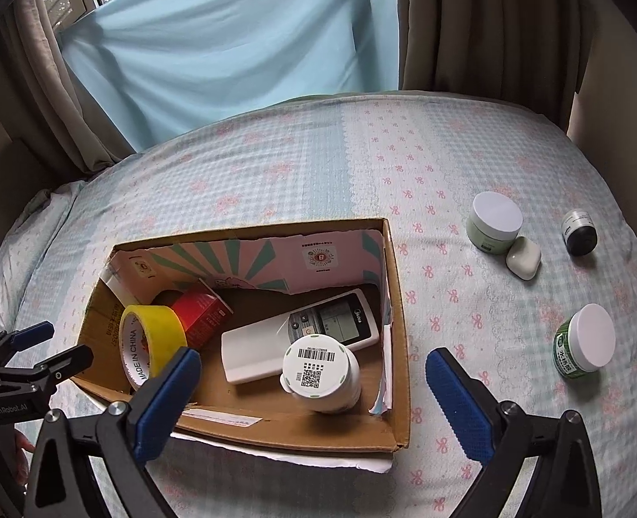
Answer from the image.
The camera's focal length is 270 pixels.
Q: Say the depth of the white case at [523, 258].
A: 247 millimeters.
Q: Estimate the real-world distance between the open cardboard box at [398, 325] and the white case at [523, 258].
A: 220 millimeters.
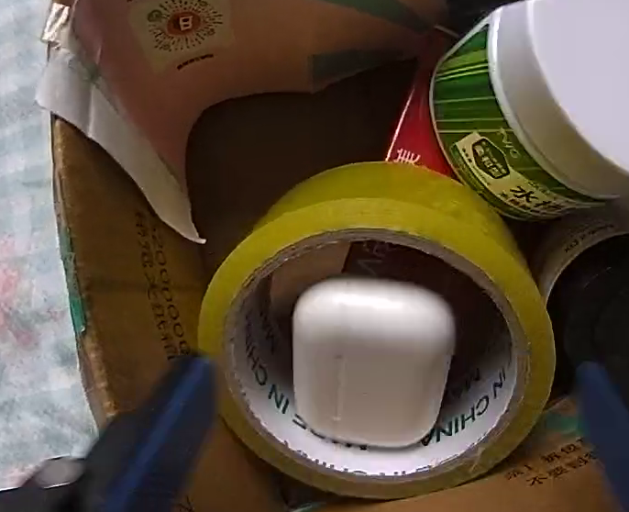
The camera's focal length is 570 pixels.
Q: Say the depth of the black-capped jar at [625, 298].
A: 150 millimeters.
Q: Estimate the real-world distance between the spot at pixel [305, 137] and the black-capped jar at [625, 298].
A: 121 millimeters.
